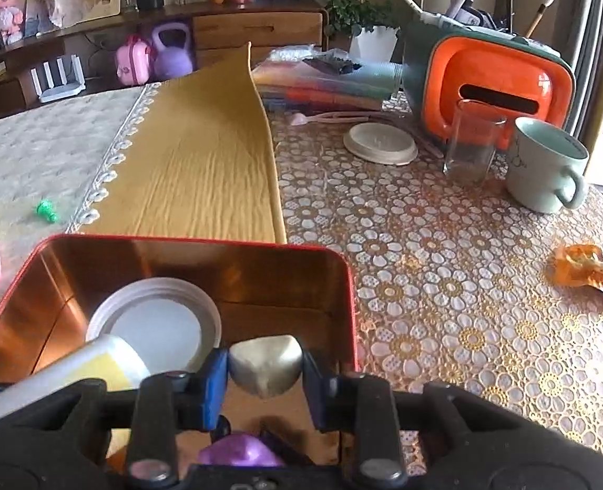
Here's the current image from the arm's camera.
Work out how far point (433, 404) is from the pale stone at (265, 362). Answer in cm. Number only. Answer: 6.3
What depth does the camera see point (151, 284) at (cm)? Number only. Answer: 21.8
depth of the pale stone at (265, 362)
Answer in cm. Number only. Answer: 12.7
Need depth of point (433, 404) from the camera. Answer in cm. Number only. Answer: 8.1
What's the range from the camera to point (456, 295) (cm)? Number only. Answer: 27.2
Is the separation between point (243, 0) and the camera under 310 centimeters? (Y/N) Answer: Y.
